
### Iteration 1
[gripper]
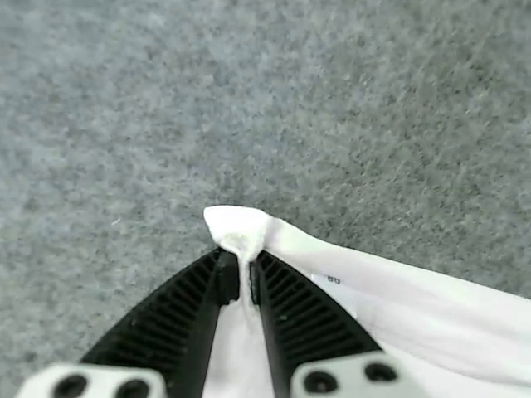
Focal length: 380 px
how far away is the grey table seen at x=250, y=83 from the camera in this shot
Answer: It's about 110mm away.
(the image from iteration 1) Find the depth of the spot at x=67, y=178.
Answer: Depth: 110mm.
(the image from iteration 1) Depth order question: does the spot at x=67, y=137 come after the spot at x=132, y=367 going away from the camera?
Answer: Yes

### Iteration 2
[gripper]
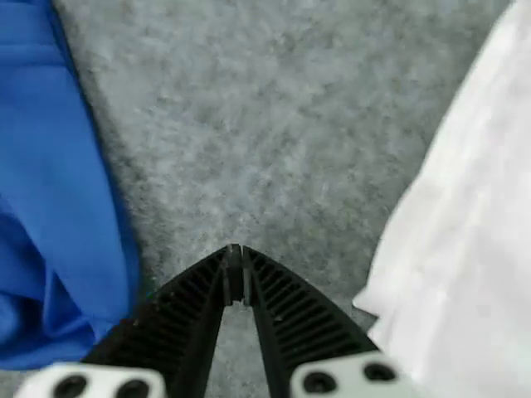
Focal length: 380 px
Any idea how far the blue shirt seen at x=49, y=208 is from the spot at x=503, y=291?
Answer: Best guess: 168mm.
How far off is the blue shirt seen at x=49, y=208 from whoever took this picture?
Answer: Somewhere near 131mm.

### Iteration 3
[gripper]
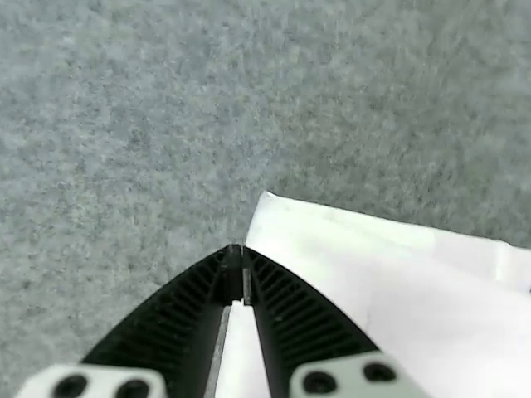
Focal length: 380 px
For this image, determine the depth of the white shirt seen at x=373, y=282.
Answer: The camera is 187mm from the white shirt seen at x=373, y=282.
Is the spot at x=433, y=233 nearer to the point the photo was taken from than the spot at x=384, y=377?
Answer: No
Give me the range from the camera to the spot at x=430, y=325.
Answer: Somewhere near 184mm.
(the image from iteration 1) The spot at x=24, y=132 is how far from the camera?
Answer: Roughly 106mm from the viewpoint.
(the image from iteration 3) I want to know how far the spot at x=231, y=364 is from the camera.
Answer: The depth is 185mm.
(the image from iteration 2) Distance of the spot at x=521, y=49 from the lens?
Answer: It's about 132mm away.
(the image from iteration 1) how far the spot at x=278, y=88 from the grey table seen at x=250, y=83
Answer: My estimate is 8mm.
